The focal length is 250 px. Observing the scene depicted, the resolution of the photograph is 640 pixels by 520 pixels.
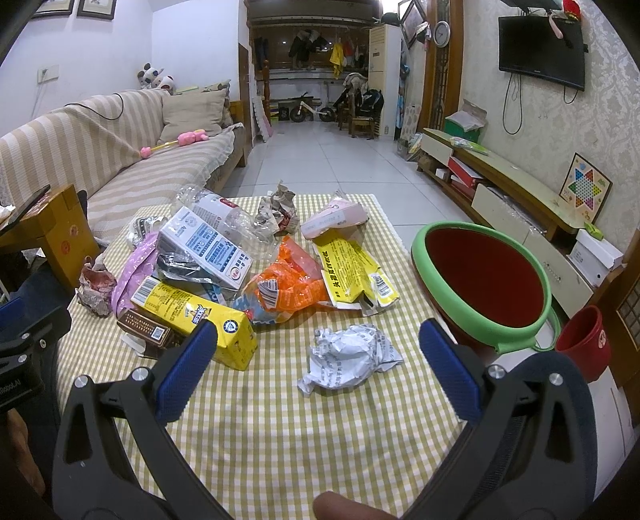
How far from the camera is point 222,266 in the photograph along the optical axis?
262 mm

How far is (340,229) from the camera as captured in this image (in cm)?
31.3

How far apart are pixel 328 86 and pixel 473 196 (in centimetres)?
388.9

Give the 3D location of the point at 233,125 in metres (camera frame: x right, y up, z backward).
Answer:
(-0.612, 0.911, -1.553)

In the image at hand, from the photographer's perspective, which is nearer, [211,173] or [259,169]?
[211,173]

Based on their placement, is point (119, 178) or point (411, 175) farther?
point (411, 175)

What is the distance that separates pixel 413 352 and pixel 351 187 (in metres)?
1.518

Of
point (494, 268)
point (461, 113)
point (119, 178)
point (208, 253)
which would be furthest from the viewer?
point (461, 113)

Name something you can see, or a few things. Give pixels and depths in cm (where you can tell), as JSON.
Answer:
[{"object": "crumpled white paper ball", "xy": [348, 356], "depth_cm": 18.4}, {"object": "small red bucket", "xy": [584, 344]}, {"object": "torn yellow box", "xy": [352, 264], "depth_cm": 28.4}, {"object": "orange wrapper", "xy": [292, 284], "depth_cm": 24.8}, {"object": "pink box", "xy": [336, 216], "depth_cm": 28.9}, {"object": "green-rimmed red bin", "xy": [484, 276], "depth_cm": 39.0}]

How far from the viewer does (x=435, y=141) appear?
63.56 inches

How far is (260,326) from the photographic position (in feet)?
0.817

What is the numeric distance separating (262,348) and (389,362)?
126 mm

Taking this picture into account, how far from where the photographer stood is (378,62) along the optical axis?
2.434m

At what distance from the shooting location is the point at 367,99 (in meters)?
2.609

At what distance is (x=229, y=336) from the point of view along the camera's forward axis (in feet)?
0.605

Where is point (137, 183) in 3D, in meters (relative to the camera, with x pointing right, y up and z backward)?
(-0.725, 0.272, -0.772)

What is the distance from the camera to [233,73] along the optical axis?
156.5cm

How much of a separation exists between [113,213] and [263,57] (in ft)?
12.674
